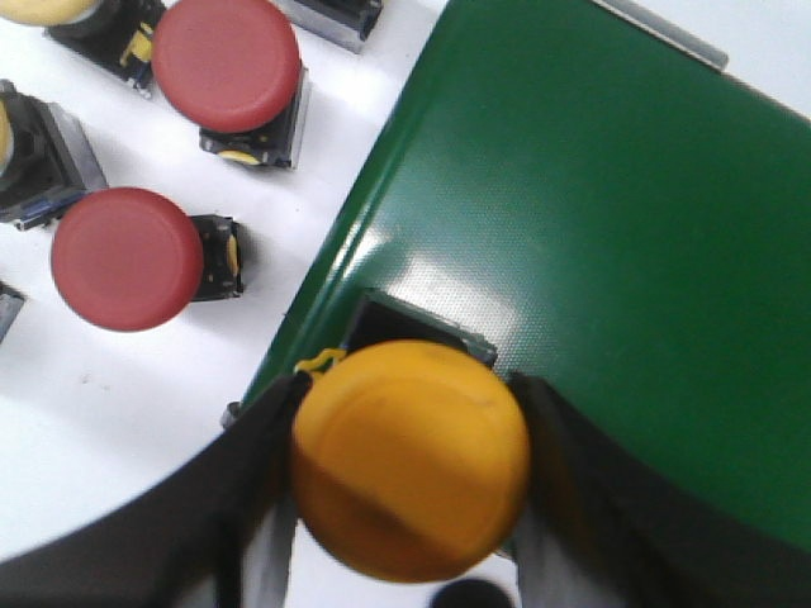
**Question:** is the outer yellow button at pixel (x=412, y=442) farther from the camera than the red button at pixel (x=128, y=250) or closer? one word please
Return JSON.
**Answer:** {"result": "closer"}

**Question:** Down or up in the picture: which way must the red button at pixel (x=128, y=250) go to end up at the outer yellow button at pixel (x=412, y=442)? Return JSON.
**Answer:** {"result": "down"}

**Question:** Quick one: the outer yellow button at pixel (x=412, y=442) narrower than 2 cm? Return JSON.
**Answer:** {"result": false}

**Question:** If the red button at pixel (x=128, y=250) stays put, which way does the outer yellow button at pixel (x=412, y=442) go to reach it, right or left? Return JSON.
**Answer:** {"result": "left"}

